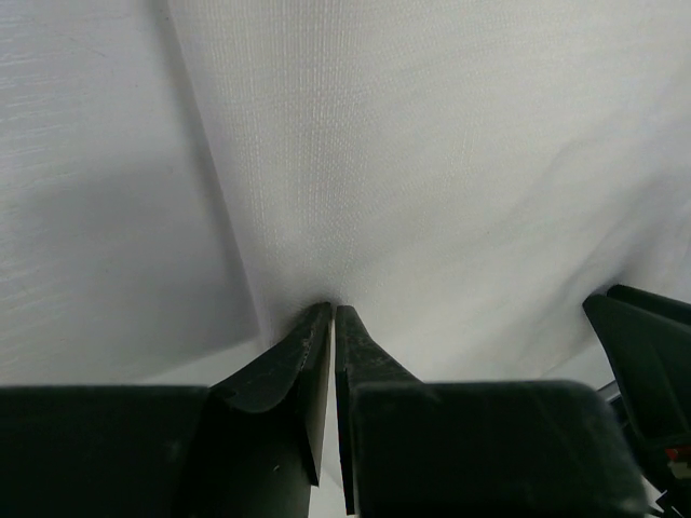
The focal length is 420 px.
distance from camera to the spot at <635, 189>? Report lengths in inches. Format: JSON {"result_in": 7.9}
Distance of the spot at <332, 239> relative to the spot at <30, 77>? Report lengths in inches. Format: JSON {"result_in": 3.2}
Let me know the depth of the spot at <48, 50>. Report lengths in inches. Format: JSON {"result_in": 3.1}
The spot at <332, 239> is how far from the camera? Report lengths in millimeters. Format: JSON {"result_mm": 133}
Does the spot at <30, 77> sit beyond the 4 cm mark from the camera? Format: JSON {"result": true}
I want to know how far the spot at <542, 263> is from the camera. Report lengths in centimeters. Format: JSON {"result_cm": 19.9}
